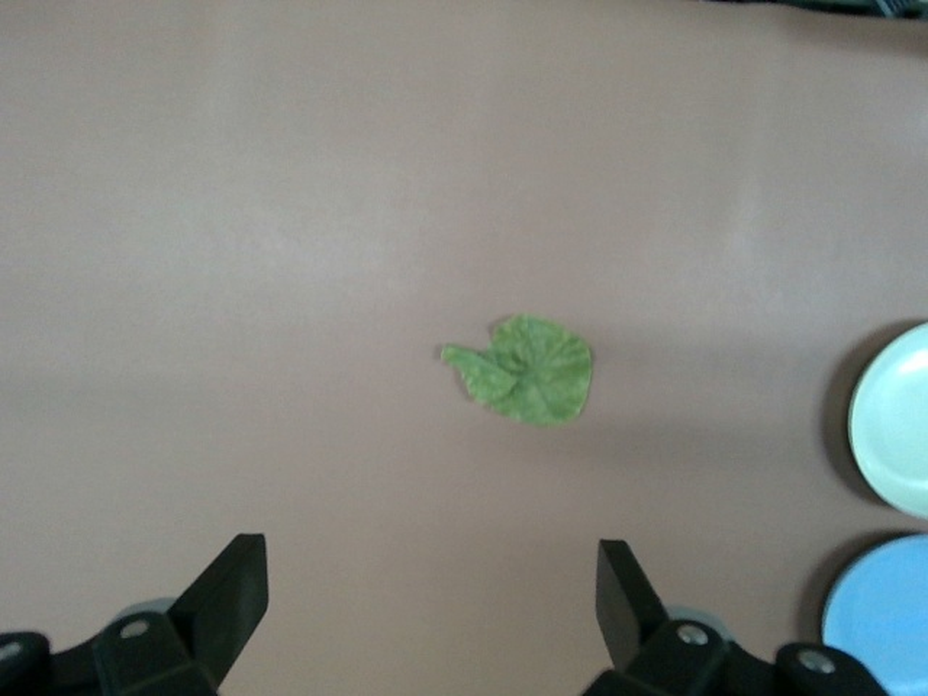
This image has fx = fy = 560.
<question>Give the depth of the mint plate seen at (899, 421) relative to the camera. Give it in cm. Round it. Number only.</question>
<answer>56</answer>
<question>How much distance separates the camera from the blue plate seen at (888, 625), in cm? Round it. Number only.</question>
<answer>58</answer>
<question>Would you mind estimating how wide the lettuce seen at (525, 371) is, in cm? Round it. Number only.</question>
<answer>10</answer>
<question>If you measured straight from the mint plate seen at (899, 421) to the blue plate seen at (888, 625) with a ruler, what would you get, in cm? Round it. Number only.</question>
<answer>22</answer>
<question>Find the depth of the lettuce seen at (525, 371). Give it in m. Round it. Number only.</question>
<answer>0.55</answer>
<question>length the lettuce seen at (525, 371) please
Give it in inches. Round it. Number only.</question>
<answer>6</answer>
